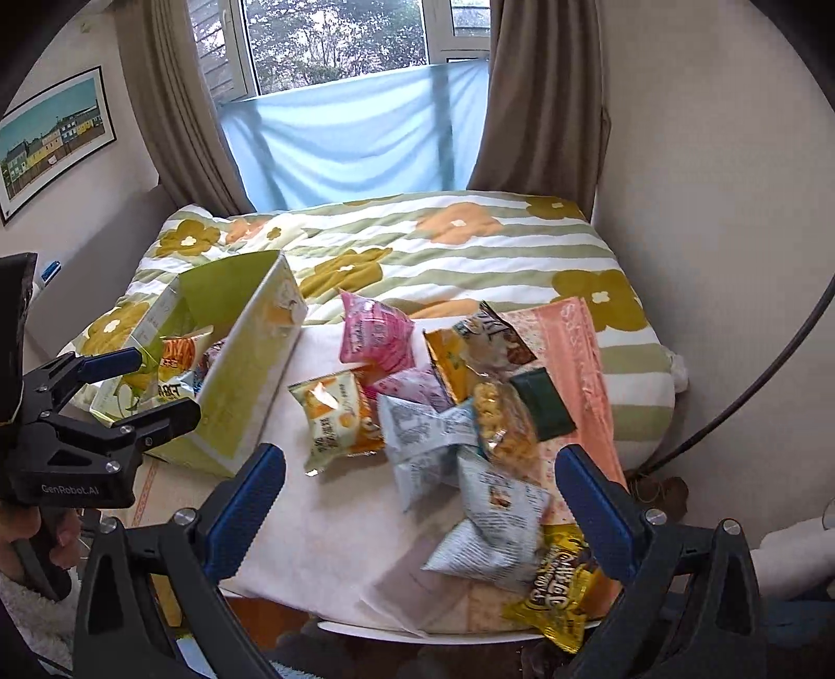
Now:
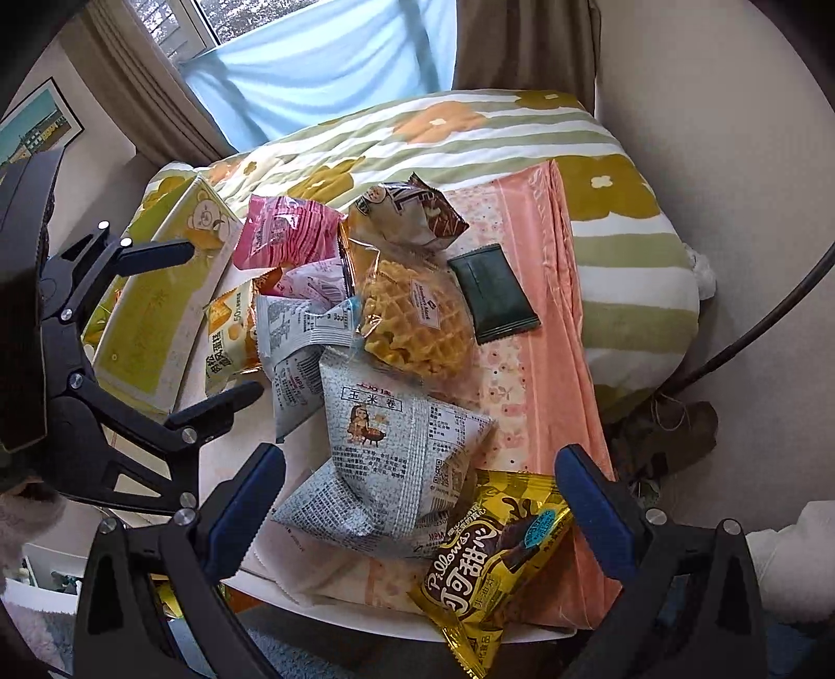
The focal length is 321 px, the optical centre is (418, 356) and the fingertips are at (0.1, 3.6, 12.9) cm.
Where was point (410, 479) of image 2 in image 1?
[529, 529]
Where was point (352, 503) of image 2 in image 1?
[489, 548]
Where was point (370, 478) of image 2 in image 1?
[510, 530]
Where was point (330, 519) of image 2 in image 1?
[480, 559]
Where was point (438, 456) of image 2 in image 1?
[537, 514]
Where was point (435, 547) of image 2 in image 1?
[535, 572]
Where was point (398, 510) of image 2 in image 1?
[526, 547]
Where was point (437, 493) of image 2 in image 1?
[539, 537]
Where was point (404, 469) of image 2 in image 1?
[525, 523]
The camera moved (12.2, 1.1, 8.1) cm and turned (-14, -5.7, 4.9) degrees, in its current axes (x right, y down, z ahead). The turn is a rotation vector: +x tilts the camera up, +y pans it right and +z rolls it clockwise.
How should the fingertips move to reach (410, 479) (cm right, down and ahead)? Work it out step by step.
In image 1: (529, 529)
Lens distortion: too large to triangulate
Estimated depth ≈ 15.1 cm
Right of the camera ≈ -0.4 cm
Down from the camera ≈ 6.1 cm
Offset = (right, down, depth) − fingertips = (-0.4, 6.1, 15.1) − (0.1, 3.6, 12.9) = (-0.5, 2.5, 2.2) cm
Would the fingertips close on that exact spot? no
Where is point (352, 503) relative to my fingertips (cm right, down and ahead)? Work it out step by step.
In image 1: (489, 548)
Lens distortion: too large to triangulate
Estimated depth ≈ 15.3 cm
Right of the camera ≈ -3.5 cm
Down from the camera ≈ 7.7 cm
Offset = (right, down, depth) − fingertips = (-3.5, 7.7, 15.3) − (0.1, 3.6, 12.9) = (-3.6, 4.1, 2.4) cm
Would the fingertips close on that exact spot? no
